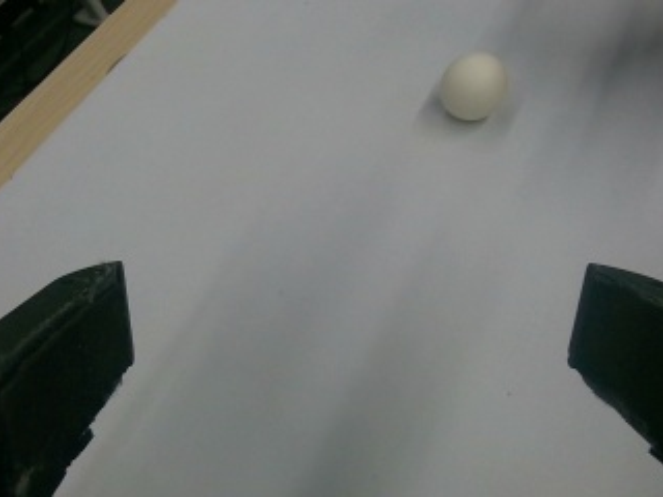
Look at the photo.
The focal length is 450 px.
<question>Looking at the ball located at (473, 85), how wide is it? Roughly is fine.</question>
<answer>4 cm</answer>
<question>What's the range from the camera to the ball located at (473, 85)? Roughly is fine.</question>
<answer>27 cm</answer>
